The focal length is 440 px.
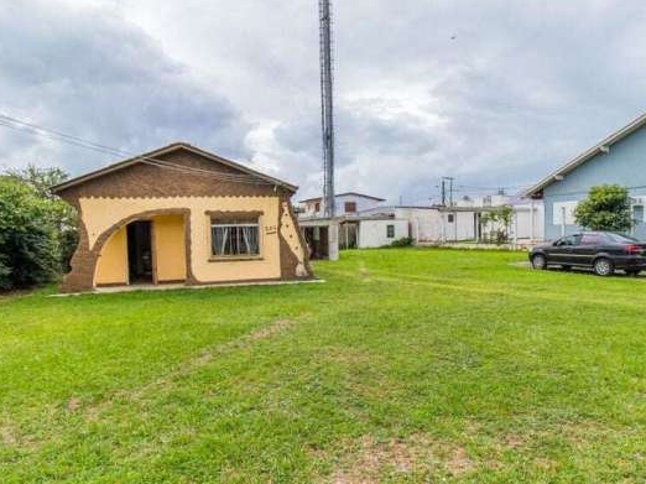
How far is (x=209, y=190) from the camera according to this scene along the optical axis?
13.5m

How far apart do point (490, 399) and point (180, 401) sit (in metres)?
3.18

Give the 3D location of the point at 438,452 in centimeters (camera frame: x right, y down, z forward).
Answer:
(92, 168, 343)

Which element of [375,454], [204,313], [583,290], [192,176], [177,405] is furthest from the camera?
[192,176]

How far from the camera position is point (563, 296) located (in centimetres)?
1017

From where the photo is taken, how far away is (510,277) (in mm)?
13961

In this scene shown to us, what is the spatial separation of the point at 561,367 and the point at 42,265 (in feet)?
50.3

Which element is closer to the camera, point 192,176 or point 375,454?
point 375,454

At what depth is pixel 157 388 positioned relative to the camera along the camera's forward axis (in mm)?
5003

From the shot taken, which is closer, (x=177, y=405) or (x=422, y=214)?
(x=177, y=405)

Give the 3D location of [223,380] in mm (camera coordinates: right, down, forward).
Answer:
(-1164, 1626, 5156)

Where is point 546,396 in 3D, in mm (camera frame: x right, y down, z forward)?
(2266, 1570, 4336)

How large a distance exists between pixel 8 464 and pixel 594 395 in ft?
17.3

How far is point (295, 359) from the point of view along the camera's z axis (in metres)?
5.86

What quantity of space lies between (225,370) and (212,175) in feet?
29.9

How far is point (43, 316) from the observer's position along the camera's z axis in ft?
31.0

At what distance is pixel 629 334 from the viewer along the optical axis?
21.2 feet

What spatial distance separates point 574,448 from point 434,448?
1.09m

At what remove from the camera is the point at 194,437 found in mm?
3793

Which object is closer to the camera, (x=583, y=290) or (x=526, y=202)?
(x=583, y=290)

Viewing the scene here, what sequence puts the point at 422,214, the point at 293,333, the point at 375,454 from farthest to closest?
the point at 422,214 > the point at 293,333 > the point at 375,454

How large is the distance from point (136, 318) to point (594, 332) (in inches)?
325

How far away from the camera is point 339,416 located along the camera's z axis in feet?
13.5
